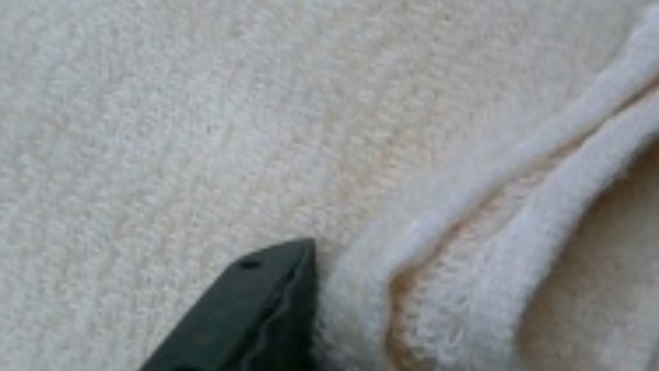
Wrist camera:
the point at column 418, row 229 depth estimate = 7.8cm
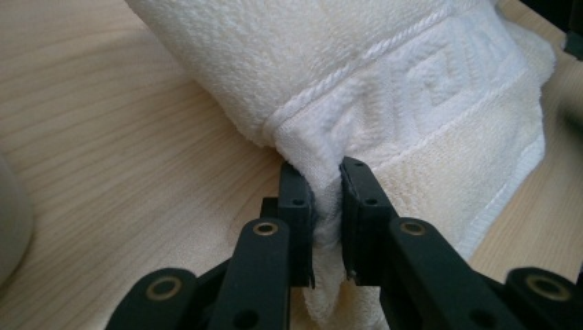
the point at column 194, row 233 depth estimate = 12.0cm
